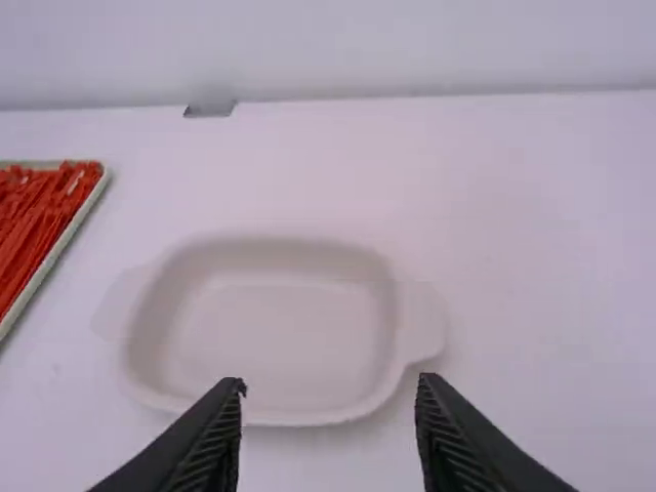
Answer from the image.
### how far is it the white empty dish seen at (272, 322) to the small grey bracket seen at (209, 109)
A: 12.0cm B: 59.2cm C: 34.8cm D: 20.5cm
C

### Quick check: how far is the spot at (392, 308) from the spot at (631, 124)?
A: 94.8cm B: 36.9cm C: 152.0cm D: 59.2cm
B

### Please compute the straight-line distance between the spot at (638, 229) and the spot at (607, 159).
A: 18.6cm B: 9.5cm C: 4.8cm
B

### Who's closer to the camera, the spot at (199, 46) or the spot at (562, 392)?
A: the spot at (199, 46) B: the spot at (562, 392)
B

### The white empty dish seen at (272, 322): more than 54cm from the lens or not?
A: Yes B: No
B

